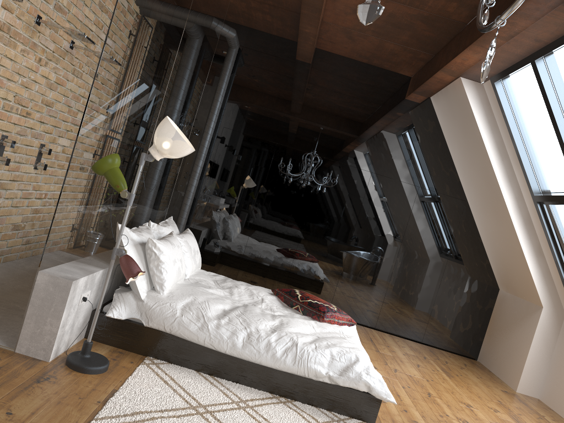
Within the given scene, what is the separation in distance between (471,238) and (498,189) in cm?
122

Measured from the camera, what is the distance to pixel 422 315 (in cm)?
657

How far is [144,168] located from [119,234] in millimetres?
1423

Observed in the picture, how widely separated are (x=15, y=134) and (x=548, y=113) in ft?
15.5

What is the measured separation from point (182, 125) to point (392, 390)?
329cm

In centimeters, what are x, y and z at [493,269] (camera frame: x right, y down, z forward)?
(282, 77, 651)

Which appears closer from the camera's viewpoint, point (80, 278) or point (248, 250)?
point (80, 278)

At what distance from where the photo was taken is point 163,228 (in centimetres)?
436

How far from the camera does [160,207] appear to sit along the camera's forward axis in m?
5.24

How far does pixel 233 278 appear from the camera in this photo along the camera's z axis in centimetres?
656

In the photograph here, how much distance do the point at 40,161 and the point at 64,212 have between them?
1.98 meters

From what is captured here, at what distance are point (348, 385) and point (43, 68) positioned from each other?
357 centimetres

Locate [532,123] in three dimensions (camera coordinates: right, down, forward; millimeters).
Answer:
(2487, -873, 4853)

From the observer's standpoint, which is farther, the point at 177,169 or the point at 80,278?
the point at 177,169

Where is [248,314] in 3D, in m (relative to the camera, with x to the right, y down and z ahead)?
(-0.25, 0.77, 3.65)

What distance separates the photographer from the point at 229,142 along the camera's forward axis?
21.4ft

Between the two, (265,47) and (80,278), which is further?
(265,47)

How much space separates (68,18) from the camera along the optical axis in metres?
4.33

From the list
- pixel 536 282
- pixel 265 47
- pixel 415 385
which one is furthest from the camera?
pixel 265 47

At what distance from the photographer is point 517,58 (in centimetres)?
450

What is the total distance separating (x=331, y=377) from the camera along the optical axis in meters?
3.31

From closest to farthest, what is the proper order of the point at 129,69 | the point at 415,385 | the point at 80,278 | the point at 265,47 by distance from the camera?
the point at 80,278, the point at 129,69, the point at 415,385, the point at 265,47

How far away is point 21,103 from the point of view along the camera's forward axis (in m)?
4.03
